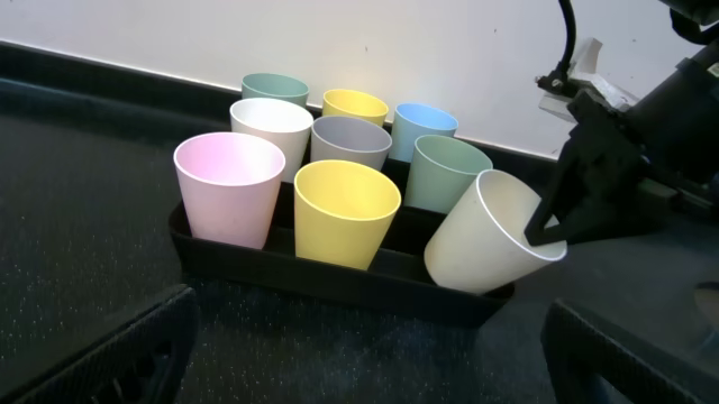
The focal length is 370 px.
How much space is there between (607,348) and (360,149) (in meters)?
0.318

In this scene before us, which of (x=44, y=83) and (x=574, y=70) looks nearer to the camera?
(x=574, y=70)

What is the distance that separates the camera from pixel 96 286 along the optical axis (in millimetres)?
253

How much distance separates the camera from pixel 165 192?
14.04 inches

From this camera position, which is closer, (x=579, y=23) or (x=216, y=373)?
(x=216, y=373)

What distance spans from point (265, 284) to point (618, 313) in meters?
0.327

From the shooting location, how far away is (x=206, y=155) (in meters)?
0.267

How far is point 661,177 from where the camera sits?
6.93 inches

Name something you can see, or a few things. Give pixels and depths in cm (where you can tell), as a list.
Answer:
- black tray [281,274]: 27.0 cm
- pale green cup [449,168]
- white cup [494,236]: 24.0 cm

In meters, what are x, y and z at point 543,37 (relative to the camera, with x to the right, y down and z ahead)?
(0.226, -0.195, 0.425)

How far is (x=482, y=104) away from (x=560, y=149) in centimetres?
13.2

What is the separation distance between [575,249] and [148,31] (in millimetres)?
576

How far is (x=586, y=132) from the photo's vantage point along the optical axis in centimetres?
20.4

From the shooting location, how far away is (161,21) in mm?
438

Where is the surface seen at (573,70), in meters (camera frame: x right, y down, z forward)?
(0.153, -0.092, 0.249)

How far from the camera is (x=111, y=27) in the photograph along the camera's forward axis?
17.51 inches

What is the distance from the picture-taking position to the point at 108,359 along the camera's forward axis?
0.072 m

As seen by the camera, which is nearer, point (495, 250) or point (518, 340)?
point (495, 250)
